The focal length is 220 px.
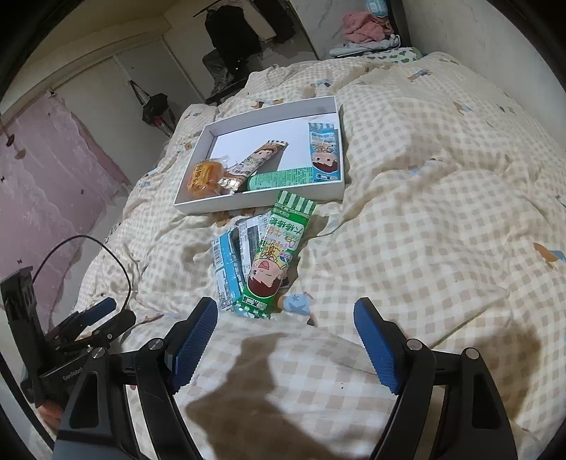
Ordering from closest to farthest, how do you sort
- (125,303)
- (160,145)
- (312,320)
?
(312,320)
(125,303)
(160,145)

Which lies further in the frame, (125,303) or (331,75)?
(331,75)

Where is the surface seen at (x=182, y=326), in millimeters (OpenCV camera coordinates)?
(-45, 37, 83)

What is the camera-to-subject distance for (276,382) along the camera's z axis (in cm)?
9.8

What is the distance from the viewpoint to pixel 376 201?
0.611ft

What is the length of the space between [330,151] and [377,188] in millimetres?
108

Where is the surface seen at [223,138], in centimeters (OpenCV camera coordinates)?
(-12.4, -20.9, 39.3)

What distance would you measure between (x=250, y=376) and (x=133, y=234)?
42.4cm

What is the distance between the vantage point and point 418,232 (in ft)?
0.486

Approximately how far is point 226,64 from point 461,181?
2.248 m

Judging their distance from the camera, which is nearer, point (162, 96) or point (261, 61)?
point (162, 96)

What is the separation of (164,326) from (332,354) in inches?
5.34

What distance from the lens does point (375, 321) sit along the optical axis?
0.287 feet

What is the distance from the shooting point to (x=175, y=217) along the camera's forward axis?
33.4cm

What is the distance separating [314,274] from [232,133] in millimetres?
336

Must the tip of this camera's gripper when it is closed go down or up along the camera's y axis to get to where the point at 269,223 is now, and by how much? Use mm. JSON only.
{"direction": "up", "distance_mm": 56}

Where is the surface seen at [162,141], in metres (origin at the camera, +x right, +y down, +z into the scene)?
(-1.166, -0.966, 1.684)

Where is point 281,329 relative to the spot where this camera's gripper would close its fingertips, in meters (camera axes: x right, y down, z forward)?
(-0.004, 0.028, 0.025)

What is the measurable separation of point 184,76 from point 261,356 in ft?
9.630

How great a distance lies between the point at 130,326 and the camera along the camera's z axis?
16.4 cm

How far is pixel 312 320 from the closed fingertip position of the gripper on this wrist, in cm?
7.3

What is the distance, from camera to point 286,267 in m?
0.217

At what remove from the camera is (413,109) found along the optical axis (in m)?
0.199

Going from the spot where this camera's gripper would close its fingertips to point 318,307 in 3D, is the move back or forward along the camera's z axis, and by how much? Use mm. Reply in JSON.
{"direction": "forward", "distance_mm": 48}

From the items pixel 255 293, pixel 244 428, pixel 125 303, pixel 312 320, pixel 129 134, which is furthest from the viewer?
pixel 129 134

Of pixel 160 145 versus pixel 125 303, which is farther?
pixel 160 145

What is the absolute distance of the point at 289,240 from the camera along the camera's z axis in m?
0.221
